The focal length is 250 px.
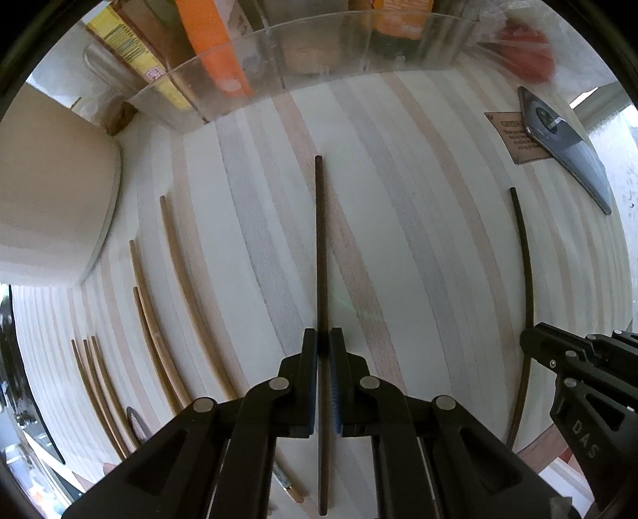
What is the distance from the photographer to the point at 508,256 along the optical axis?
0.140 meters

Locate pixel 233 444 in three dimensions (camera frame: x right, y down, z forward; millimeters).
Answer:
(-21, 42, 44)

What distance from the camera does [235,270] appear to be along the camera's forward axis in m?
0.148

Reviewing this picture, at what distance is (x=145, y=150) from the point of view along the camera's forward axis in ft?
0.523

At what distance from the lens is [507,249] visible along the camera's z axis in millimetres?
140

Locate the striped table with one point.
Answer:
(418, 240)

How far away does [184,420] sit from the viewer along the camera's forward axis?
5.2cm

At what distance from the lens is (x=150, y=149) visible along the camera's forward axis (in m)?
0.159

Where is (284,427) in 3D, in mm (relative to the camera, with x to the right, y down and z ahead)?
(-10, 45, 58)

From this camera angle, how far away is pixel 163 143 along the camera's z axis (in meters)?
0.159

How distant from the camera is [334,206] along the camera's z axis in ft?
0.486
